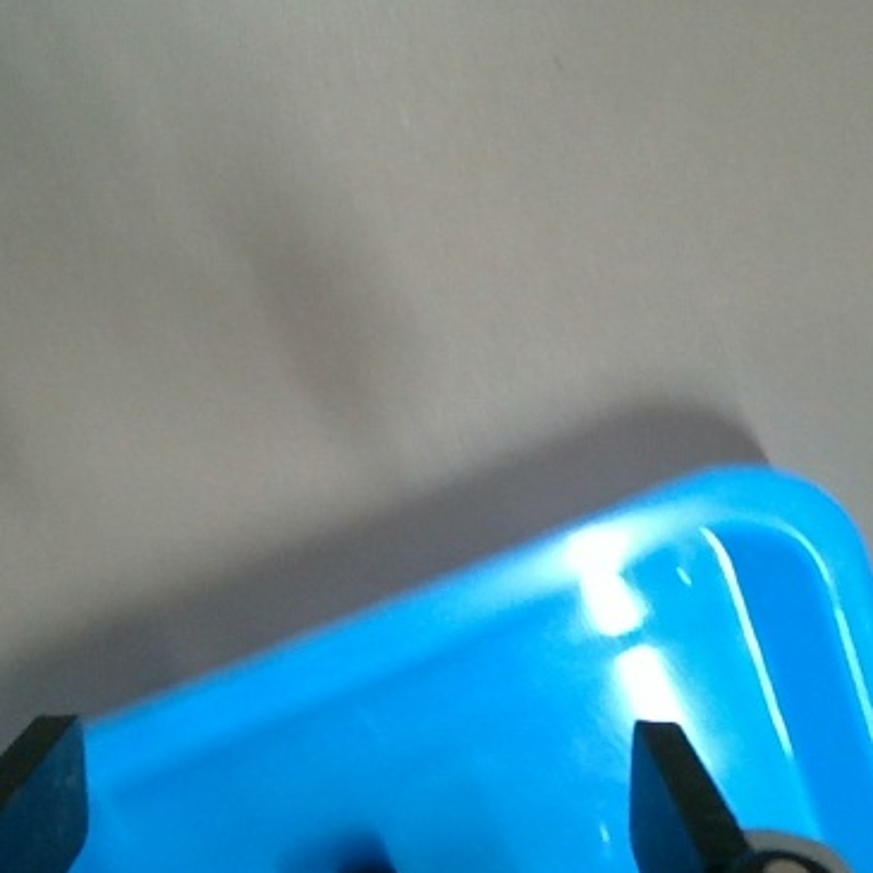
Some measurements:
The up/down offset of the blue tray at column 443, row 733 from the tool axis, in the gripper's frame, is 3.2 cm down.
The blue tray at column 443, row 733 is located 9.6 cm from the end effector's fingertips.
